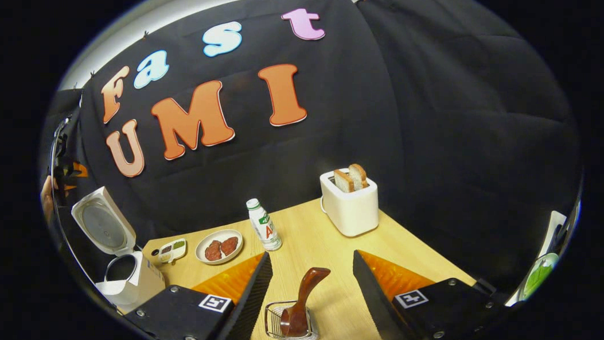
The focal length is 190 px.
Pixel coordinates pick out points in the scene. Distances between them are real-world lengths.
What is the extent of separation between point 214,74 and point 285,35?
385mm

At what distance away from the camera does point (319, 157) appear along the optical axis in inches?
33.39

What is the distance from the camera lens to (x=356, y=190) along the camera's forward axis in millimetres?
496

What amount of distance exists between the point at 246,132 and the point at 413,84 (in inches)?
31.10

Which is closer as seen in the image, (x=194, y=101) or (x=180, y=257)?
(x=180, y=257)

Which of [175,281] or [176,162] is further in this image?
[176,162]

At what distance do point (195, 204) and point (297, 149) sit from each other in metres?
0.59

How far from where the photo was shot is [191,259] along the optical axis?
0.55 meters

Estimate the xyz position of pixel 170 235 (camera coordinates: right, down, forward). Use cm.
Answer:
(-76.0, 42.0, 80.3)

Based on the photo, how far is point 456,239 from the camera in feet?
1.97

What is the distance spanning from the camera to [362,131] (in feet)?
2.76

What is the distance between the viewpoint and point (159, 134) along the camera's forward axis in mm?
669

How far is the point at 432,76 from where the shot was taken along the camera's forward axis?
1.740 feet

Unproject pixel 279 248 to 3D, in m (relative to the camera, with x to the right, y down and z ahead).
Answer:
(-0.074, 0.284, 0.545)

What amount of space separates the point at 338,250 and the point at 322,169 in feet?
1.55

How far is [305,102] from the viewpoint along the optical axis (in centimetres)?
76.4

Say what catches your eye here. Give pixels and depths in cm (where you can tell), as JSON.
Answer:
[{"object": "wooden spoon", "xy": [299, 308]}, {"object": "wire chopstick holder", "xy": [312, 331]}, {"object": "table", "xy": [335, 250], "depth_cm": 47.6}, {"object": "rice cooker", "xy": [125, 275]}]
